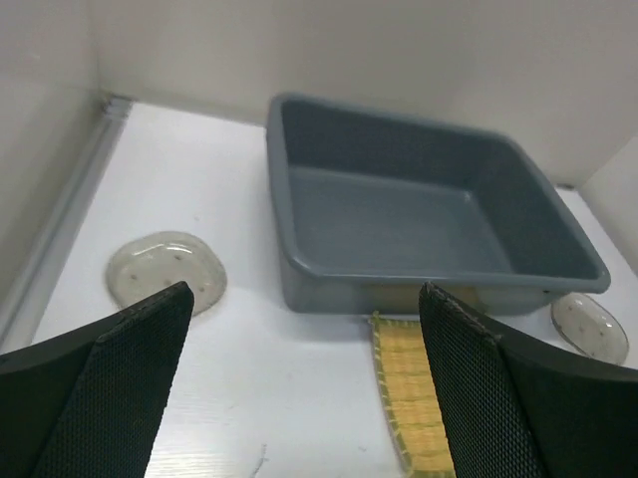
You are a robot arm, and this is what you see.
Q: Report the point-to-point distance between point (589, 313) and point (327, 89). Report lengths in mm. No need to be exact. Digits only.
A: 660
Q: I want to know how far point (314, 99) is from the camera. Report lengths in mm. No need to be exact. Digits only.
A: 652
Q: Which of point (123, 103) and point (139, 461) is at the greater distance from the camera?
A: point (123, 103)
